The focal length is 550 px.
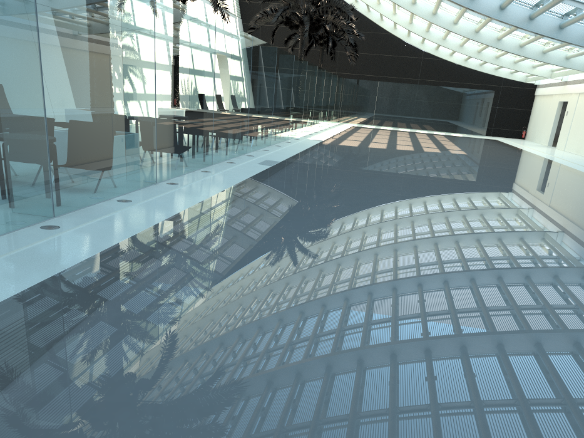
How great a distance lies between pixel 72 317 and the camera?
367 cm

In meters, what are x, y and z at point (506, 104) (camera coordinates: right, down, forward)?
(13.53, -7.01, 36.78)

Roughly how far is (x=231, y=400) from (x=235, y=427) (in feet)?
0.83

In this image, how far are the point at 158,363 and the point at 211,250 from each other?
8.30ft

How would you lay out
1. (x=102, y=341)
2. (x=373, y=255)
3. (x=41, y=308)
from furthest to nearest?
(x=373, y=255) > (x=41, y=308) > (x=102, y=341)

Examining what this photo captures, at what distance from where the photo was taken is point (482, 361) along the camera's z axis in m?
3.53

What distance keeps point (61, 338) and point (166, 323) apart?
69 centimetres

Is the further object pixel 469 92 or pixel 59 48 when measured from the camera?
pixel 469 92

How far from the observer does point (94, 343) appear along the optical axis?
3.31 metres

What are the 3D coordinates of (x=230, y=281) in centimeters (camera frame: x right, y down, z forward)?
(-53, 53, 469)

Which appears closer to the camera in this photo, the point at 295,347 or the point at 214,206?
the point at 295,347

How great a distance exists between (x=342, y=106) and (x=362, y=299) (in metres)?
33.8

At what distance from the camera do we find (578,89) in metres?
27.7

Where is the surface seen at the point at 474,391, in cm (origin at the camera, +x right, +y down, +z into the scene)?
(108, 100, 311)

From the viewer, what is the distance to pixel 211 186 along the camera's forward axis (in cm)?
932

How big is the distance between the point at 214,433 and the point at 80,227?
4075mm

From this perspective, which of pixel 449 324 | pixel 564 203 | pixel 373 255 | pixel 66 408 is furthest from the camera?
pixel 564 203

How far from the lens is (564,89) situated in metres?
30.1

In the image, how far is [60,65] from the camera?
619 centimetres

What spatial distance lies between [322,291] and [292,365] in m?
1.44

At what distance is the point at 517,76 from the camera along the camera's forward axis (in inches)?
1414

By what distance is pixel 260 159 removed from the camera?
44.7 ft

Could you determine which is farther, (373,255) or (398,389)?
(373,255)
